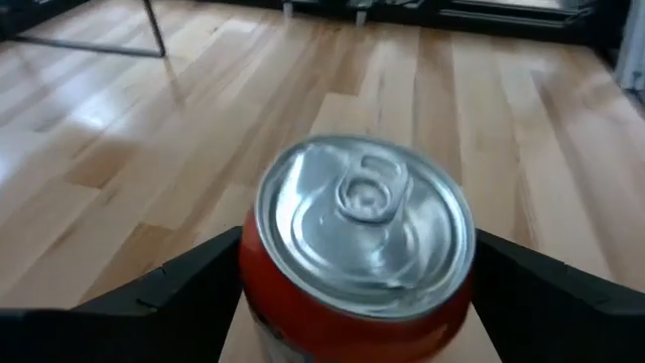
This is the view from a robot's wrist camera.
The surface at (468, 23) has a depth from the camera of 17.8 inches.
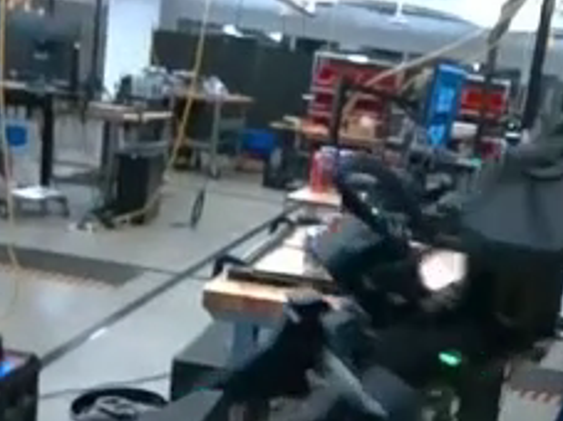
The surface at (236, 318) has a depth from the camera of 75.9 inches.
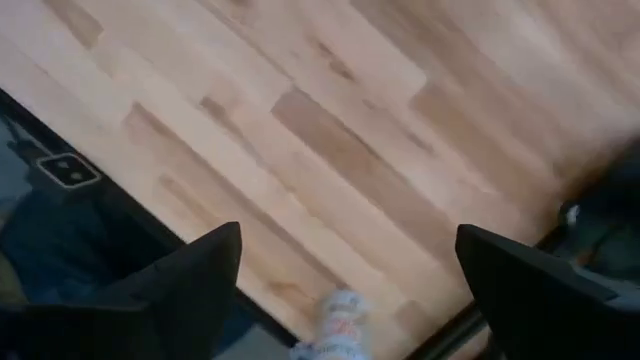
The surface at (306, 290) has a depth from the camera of 15.0 inches.
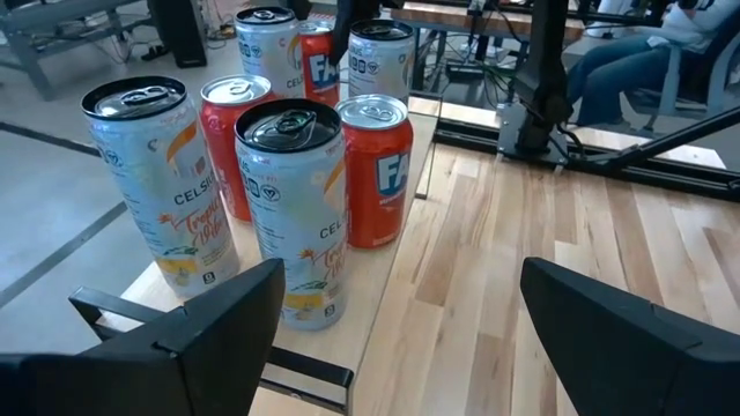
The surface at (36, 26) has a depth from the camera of 100.1 inches.
